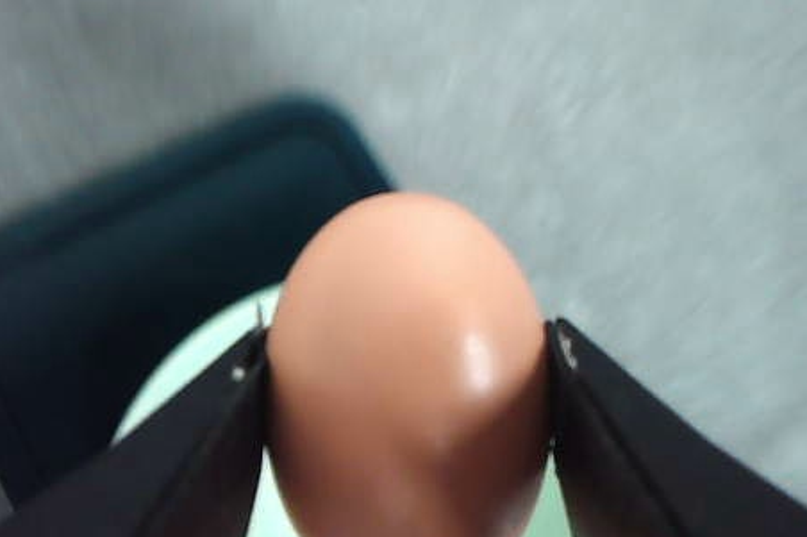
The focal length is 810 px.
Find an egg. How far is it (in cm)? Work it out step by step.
Pixel: (406, 439)
Edges: (271, 390), (547, 385)
Span in the image = √((547 - 271)² + (390 - 385)²) = 276 px
Physical span ≈ 3.9 cm
Distance = focal length × physical span / span in the image = 810 × 3.9 / 276 = 11.4 cm
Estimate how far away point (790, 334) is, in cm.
34.1
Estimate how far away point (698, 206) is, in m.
0.354
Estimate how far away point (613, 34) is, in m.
0.377
